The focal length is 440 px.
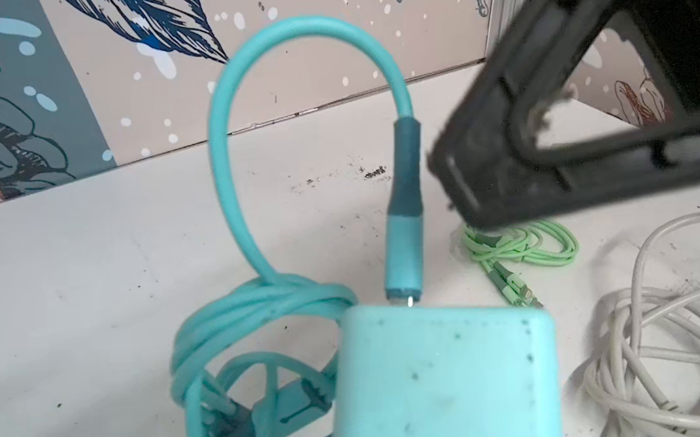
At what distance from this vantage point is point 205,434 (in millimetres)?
115

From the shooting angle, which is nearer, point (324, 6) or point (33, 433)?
point (33, 433)

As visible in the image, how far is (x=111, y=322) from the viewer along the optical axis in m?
0.315

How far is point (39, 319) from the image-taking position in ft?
1.052

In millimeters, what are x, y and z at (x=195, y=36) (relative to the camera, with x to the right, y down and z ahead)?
(-146, -168, 497)

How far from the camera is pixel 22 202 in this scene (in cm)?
42.1

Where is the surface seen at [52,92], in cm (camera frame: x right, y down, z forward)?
(-24.8, -10.0, 45.4)

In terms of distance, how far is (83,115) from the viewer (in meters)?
0.472

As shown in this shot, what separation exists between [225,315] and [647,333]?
0.956 ft

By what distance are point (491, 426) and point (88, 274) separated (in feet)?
1.138

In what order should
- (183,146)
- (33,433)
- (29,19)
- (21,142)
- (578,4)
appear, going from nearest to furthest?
(578,4) < (33,433) < (29,19) < (21,142) < (183,146)

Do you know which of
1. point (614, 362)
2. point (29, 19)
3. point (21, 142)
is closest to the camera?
point (614, 362)

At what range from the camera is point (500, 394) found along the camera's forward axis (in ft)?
0.225

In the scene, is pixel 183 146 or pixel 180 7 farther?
pixel 183 146

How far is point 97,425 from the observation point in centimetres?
25.9

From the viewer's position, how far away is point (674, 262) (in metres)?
0.323

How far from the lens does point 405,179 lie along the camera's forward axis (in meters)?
0.092

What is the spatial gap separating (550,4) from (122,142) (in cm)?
50.0

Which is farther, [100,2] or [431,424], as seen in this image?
[100,2]

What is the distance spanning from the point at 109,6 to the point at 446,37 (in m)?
0.428

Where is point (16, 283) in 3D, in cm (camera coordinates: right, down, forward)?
(-21.7, 4.3, 34.7)

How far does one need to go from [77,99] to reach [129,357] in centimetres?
27.1

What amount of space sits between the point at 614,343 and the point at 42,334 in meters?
0.354
